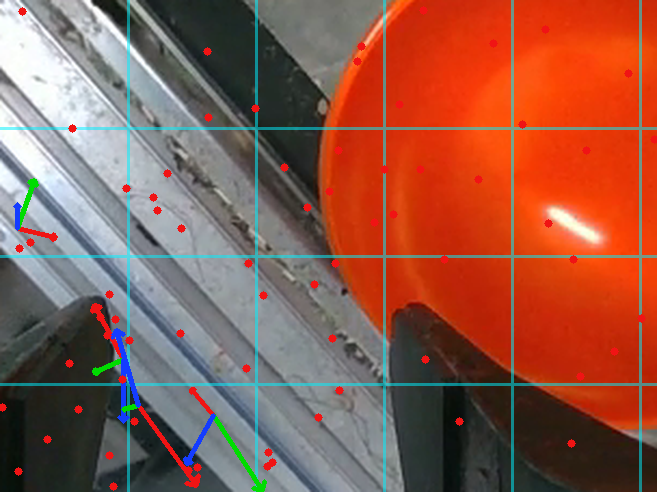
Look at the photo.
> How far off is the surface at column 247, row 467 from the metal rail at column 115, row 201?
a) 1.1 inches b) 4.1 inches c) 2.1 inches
b
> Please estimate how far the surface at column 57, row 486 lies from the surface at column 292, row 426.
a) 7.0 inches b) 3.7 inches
a
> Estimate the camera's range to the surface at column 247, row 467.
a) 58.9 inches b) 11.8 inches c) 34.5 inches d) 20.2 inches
b
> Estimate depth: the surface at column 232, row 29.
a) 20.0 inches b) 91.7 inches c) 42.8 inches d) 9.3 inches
d
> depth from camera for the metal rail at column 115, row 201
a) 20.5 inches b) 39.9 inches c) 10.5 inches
c
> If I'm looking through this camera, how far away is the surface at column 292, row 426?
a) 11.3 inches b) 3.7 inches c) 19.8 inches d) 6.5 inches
a
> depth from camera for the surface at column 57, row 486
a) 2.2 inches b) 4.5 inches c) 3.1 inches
b
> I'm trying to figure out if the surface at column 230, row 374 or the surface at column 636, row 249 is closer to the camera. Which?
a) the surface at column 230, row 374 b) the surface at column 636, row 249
b
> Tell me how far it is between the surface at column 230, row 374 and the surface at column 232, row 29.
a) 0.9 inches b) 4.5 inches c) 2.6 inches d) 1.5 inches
b
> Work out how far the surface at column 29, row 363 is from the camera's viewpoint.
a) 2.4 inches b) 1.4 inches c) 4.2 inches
c
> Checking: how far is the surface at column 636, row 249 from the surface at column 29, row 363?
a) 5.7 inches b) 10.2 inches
a
